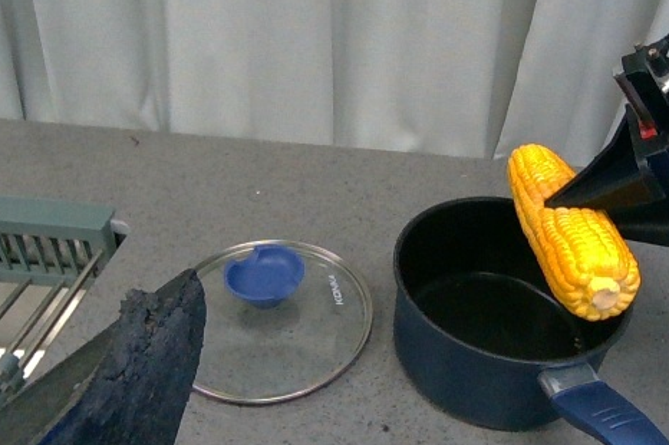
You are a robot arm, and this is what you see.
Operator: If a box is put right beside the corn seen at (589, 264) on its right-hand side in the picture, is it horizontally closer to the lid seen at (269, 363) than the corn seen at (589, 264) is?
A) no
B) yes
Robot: A
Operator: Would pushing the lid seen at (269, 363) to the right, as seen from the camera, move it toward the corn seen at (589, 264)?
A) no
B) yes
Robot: B
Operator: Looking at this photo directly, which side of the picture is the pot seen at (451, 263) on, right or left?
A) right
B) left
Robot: A
